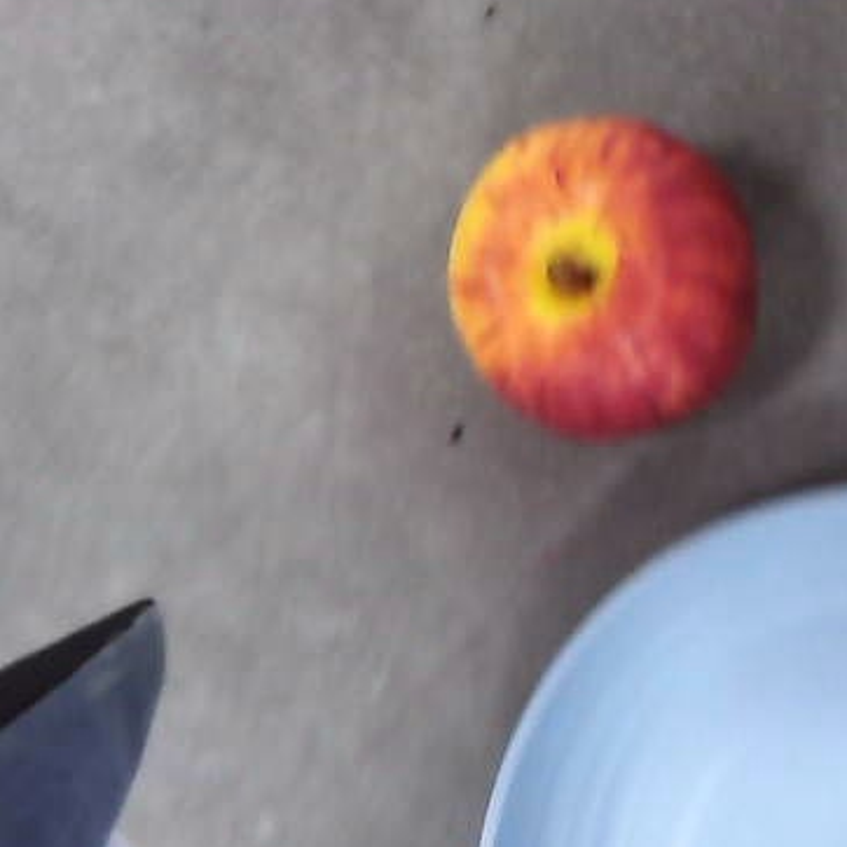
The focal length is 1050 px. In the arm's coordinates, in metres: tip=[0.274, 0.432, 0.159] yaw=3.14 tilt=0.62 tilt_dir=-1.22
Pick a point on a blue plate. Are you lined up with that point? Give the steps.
Blue plate: pixel (705, 780)
Spot straight below the gripper: (657, 636)
Error right in the picture ≈ 0.008 m
Error up in the picture ≈ -0.034 m
Picture right, in the arm's axes = (cos(yaw), sin(yaw)) = (cos(3.14), sin(3.14)) = (-1.000, 0.002)
Picture up, in the arm's axes = (-sin(yaw), cos(yaw)) = (-0.002, -1.000)
Move = error right × picture right + error up × picture up = 0.008 × (-1.000, 0.002) + (-0.034) × (-0.002, -1.000) = (-0.008, 0.034) m
New position = tip + move = (0.274, 0.432) + (-0.008, 0.034) = (0.266, 0.466) m
Length of the move = √((-0.008)² + 0.034²) = 0.035 m
Lined up (within 0.02 m)? 0.035 ≥ 0.02, so no
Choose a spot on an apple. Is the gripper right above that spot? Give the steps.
Apple: pixel (602, 258)
Spot straight below the gripper: (657, 636)
Error right in the picture ≈ -0.004 m
Error up in the picture ≈ 0.076 m
Picture right, in the arm's axes = (cos(yaw), sin(yaw)) = (cos(3.14), sin(3.14)) = (-1.000, 0.002)
Picture up, in the arm's axes = (-sin(yaw), cos(yaw)) = (-0.002, -1.000)
Move = error right × picture right + error up × picture up = -0.004 × (-1.000, 0.002) + 0.076 × (-0.002, -1.000) = (0.004, -0.076) m
New position = tip + move = (0.274, 0.432) + (0.004, -0.076) = (0.278, 0.356) m
Length of the move = √(0.004² + (-0.076)²) = 0.076 m
Lined up (within 0.02 m)? 0.076 ≥ 0.02, so no
